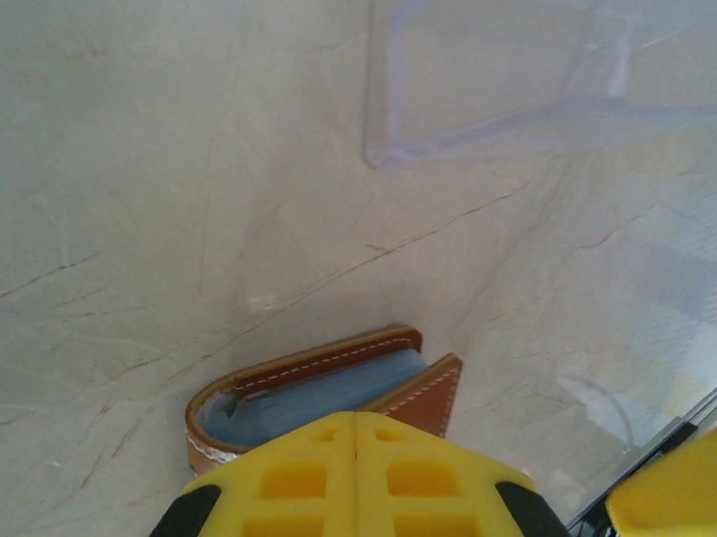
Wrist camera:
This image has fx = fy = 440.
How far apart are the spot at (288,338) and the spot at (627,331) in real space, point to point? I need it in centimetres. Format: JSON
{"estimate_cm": 22.7}
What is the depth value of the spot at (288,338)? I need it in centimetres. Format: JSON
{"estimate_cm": 11.3}
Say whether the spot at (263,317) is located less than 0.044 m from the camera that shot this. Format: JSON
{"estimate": false}
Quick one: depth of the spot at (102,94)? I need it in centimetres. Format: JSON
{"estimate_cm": 7.2}
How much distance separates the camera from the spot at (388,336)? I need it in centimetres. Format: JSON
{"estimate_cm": 13.1}
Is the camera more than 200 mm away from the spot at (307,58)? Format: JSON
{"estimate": false}
